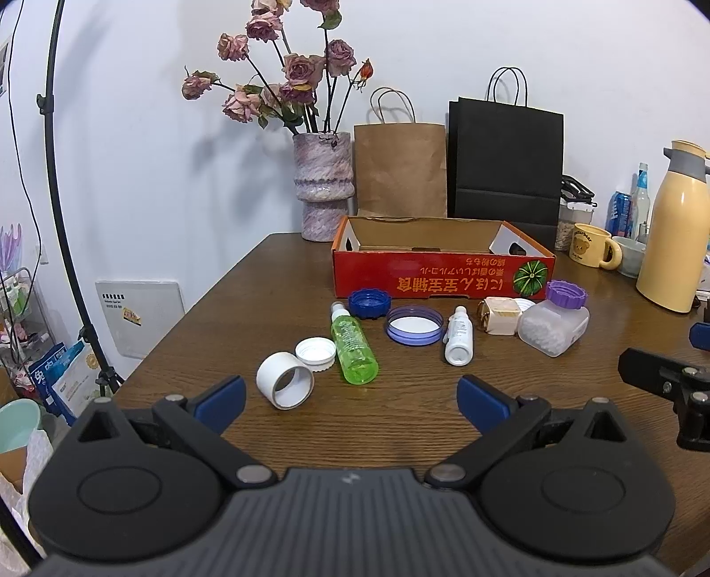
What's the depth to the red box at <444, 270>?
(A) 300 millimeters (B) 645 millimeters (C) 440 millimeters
C

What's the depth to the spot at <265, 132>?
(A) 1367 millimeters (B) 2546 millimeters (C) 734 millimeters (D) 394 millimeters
C

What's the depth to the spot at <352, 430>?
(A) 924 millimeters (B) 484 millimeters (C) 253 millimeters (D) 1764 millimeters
C

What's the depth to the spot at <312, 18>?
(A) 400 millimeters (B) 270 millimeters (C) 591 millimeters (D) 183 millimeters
C

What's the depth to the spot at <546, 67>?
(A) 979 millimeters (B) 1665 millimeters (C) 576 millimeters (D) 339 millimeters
C

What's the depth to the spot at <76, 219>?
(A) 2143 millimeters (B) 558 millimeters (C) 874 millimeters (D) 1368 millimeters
C

